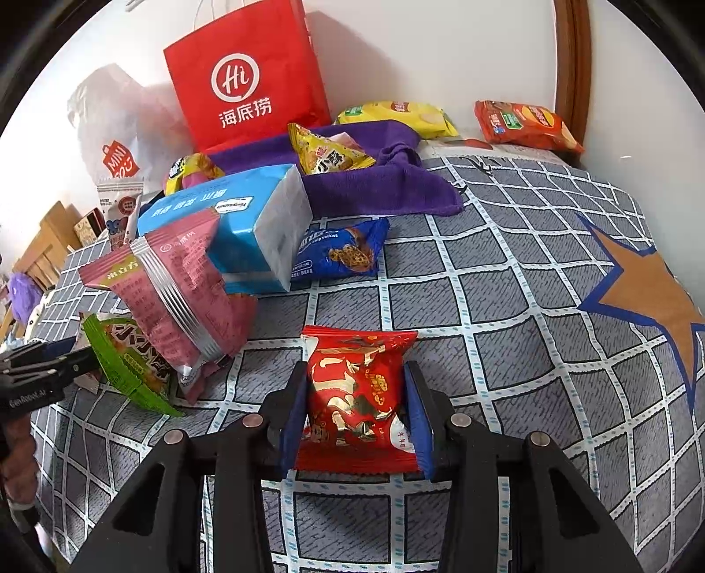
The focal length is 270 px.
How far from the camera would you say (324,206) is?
0.213 metres

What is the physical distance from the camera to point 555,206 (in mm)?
196

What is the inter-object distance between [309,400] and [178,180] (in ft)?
0.976

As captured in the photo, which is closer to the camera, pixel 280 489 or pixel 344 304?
pixel 280 489

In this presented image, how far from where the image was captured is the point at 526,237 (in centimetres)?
17.1

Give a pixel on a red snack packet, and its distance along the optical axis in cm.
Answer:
[359, 392], 9.6 cm

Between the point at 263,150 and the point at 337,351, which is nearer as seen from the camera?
the point at 337,351

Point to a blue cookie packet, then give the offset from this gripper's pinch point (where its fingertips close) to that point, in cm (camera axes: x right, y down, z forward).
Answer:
(339, 251), offset (-1.2, -6.6, 3.6)

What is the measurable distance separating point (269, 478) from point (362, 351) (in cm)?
5.9

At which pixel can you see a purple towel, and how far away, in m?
[378,180], 0.191 m

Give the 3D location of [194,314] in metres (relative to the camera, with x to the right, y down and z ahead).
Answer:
(-0.071, 0.006, 0.103)

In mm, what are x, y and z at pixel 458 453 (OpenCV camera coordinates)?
(29, 44, 65)

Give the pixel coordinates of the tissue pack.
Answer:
(233,229)

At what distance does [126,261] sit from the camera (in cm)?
9.1

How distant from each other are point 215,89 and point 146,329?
1.328 feet

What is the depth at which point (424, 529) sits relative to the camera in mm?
72

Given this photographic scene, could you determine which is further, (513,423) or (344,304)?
(344,304)

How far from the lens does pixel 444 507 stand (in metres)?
0.076

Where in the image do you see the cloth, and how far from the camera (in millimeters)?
[506, 282], 146 millimeters

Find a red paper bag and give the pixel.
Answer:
(247, 74)

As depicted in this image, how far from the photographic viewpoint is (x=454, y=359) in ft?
0.407

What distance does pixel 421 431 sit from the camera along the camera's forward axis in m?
0.079

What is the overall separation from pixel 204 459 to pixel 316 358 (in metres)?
0.059
